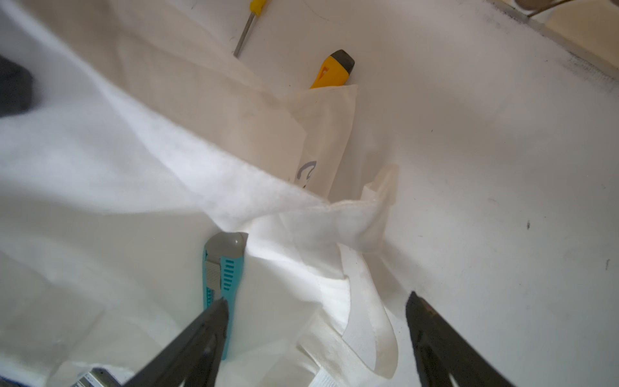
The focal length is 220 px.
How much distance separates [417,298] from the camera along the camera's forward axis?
95 mm

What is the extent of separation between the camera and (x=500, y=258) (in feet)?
0.90

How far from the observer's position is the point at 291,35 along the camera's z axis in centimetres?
31.5

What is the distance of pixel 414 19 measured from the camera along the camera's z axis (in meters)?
0.31

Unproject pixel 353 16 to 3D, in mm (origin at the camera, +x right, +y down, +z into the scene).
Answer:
(58, -233, 313)

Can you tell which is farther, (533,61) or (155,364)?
(533,61)

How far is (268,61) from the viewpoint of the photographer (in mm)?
313

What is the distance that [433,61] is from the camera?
302 mm

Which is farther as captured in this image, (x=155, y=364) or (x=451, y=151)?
(x=451, y=151)

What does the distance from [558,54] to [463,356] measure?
42.8 centimetres

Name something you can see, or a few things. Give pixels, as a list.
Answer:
- loop handle (368, 302)
- teal art knife (222, 271)

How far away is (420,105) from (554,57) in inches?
7.49

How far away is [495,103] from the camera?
293 mm

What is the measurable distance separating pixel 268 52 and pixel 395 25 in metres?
0.18

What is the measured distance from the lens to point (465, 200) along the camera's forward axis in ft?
0.93

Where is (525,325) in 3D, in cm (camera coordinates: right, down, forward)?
(26.2, 15.7, 26.8)
